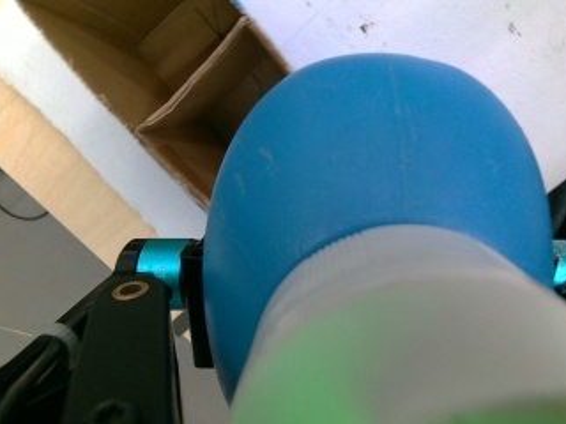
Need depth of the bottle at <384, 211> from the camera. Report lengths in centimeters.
About 7.8 centimeters from the camera.
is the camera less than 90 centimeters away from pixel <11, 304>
no
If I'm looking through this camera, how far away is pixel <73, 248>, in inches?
About 50.3 inches from the camera.
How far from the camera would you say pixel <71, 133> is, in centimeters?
Depth: 43.6 centimeters.
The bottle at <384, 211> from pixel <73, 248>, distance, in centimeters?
Approximately 138.4 centimeters.
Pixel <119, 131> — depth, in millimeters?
Maybe 430 millimeters.
